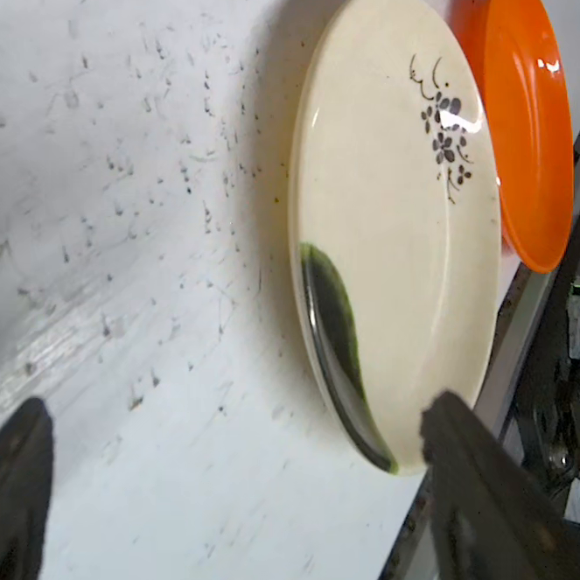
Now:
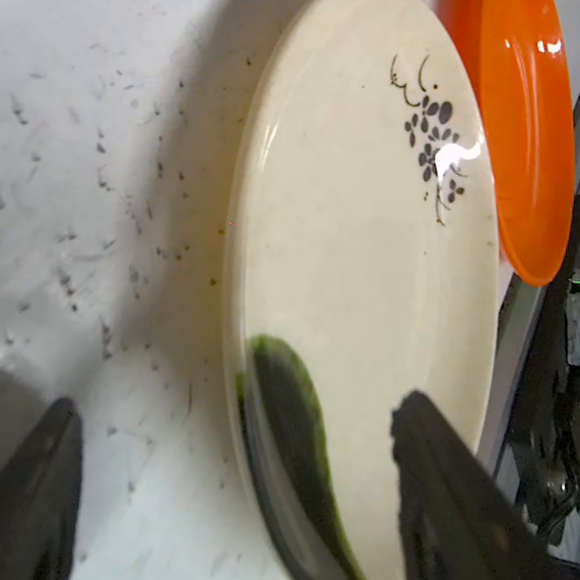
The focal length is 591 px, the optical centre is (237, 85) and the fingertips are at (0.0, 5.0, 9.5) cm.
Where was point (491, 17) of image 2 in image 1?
[494, 34]
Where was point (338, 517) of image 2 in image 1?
[368, 405]
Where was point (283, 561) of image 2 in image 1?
[336, 411]
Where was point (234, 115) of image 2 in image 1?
[293, 81]
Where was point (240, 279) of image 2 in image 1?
[297, 201]
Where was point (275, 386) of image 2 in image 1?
[321, 287]
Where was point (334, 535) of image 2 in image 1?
[367, 415]
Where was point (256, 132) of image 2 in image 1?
[309, 97]
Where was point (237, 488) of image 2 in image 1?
[295, 351]
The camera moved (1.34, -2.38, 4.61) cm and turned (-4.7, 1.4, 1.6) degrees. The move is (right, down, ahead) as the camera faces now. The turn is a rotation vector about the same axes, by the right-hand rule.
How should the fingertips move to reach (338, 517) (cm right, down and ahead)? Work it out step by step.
Same point in image 1: (368, 405)
Lens distortion: small
Corrected for the turn = (368, 405) rotated by (4.7, -1.4, -1.6) degrees = (356, 340)
Shift in y = 340 − 517 = -177 px
Pixels from centre = 340 − 85 = 255 px
Depth = (focal length × move down − pixels from centre × move ahead) ÷ shift = (591 × (-2.38) − 255 × 4.61) ÷ (-177) = (-1406.58 − 1175.55) ÷ (-177) = -2582.13 ÷ (-177) = 14.6 cm
Right of the camera ≈ 2.5 cm
Down from the camera ≈ 10.0 cm
From the fingertips = (right, down, depth) − fingertips = (2.5, 10.0, 14.6) − (0.0, 5.0, 9.5) = (2.5, 5.0, 5.1) cm
Between the fingers? no
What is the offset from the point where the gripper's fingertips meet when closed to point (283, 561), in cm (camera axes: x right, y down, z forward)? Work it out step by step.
Same point in image 1: (336, 411)
Lens distortion: small
Corrected for the turn = (336, 411) rotated by (4.7, -1.4, -1.6) degrees = (326, 347)
Shift in y = 347 − 561 = -214 px
Pixels from centre = 347 − 85 = 262 px
Depth = (focal length × move down − pixels from centre × move ahead) ÷ shift = (591 × (-2.38) − 262 × 4.61) ÷ (-214) = (-1406.58 − 1207.82) ÷ (-214) = -2614.4 ÷ (-214) = 12.2 cm
Right of the camera ≈ 0.9 cm
Down from the camera ≈ 9.2 cm
From the fingertips = (right, down, depth) − fingertips = (0.9, 9.2, 12.2) − (0.0, 5.0, 9.5) = (0.9, 4.2, 2.7) cm
Between the fingers? no
